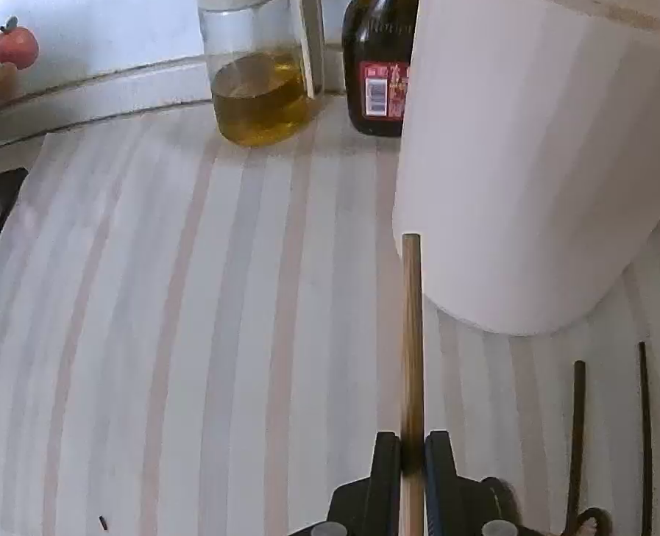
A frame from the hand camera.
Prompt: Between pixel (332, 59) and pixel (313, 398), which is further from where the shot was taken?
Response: Pixel (332, 59).

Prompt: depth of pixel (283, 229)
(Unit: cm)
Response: Around 30.7 cm.

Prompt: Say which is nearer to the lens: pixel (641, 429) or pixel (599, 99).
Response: Pixel (599, 99).

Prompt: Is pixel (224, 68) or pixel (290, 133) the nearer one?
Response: Pixel (224, 68).

